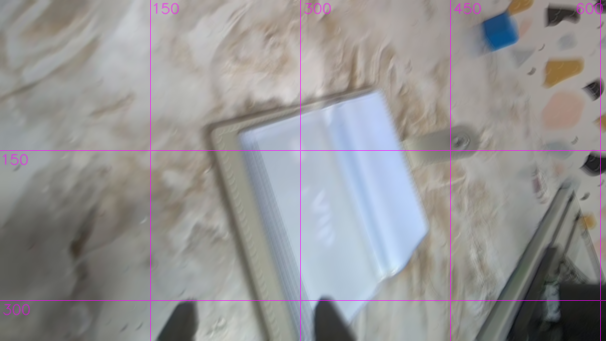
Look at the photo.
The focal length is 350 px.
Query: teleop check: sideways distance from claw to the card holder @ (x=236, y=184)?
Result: 0.6 cm to the left
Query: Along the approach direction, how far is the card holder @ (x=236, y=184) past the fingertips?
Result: 6.5 cm
